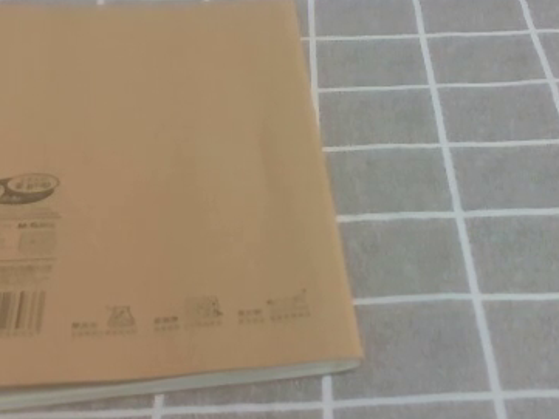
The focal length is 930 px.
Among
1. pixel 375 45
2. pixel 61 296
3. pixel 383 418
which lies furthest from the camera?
pixel 375 45

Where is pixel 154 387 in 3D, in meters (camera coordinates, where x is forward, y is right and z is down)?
(0.283, -0.038, 0.054)

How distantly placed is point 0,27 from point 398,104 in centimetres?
18.1

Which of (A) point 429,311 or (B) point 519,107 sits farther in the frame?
(B) point 519,107

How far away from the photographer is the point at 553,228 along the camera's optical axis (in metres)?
0.33

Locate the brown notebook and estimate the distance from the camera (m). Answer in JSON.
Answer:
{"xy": [129, 189], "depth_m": 0.345}

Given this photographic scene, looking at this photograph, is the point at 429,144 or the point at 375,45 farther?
the point at 375,45

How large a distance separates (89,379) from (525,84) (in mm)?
221

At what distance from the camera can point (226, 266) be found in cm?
31.3

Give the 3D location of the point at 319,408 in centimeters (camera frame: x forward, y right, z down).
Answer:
(27.4, 1.2, 5.9)

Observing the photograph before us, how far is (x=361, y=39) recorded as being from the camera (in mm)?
428

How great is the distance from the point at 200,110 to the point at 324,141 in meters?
0.05

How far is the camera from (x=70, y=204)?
340mm

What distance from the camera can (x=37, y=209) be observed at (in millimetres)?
338

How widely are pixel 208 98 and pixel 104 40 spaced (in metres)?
0.07

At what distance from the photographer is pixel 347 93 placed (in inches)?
15.62

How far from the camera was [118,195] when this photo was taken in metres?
0.34

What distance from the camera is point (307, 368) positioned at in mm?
283
